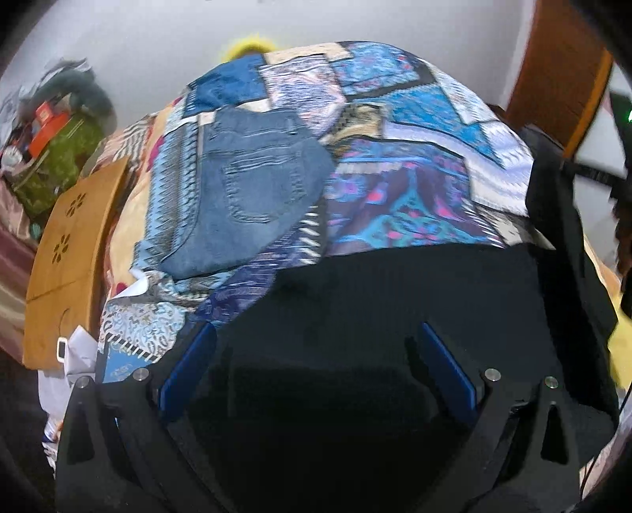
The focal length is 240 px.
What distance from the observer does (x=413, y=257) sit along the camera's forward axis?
0.517ft

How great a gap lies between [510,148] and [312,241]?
0.444 m

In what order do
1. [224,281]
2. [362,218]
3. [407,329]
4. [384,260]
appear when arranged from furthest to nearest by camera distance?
[224,281], [362,218], [384,260], [407,329]

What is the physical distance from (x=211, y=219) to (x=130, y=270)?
0.129m

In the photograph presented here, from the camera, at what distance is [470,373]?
0.065 meters

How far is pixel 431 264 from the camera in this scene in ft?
0.500

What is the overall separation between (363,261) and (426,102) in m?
0.463

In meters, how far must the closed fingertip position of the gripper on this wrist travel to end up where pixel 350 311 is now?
0.025

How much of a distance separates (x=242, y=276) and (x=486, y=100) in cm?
246.1

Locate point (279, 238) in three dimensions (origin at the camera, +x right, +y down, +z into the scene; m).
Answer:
(-0.040, -0.017, 0.255)

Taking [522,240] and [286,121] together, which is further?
[286,121]

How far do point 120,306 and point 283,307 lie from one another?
22.2cm

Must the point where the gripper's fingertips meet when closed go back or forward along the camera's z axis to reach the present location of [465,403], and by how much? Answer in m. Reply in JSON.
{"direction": "back", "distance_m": 0.073}

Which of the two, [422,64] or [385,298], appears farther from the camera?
[422,64]

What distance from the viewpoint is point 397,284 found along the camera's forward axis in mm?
148

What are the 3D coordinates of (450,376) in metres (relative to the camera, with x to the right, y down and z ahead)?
(0.050, 0.046, 0.073)

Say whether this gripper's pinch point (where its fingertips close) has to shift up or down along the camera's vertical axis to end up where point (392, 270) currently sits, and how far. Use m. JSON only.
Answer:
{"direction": "up", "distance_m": 0.024}

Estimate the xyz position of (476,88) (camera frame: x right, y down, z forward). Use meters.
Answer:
(1.337, -1.397, 1.346)

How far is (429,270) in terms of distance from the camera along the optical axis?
15.0 centimetres

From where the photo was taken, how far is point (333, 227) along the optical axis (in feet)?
0.724

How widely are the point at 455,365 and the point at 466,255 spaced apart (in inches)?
4.40

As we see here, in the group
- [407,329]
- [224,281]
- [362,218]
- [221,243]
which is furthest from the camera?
[221,243]

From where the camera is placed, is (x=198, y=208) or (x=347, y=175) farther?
(x=198, y=208)

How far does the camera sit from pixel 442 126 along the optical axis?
0.298 meters

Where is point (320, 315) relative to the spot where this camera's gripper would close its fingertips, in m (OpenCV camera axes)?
(0.002, 0.004, 0.020)

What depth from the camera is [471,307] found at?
134 millimetres

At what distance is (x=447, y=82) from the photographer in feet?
1.288
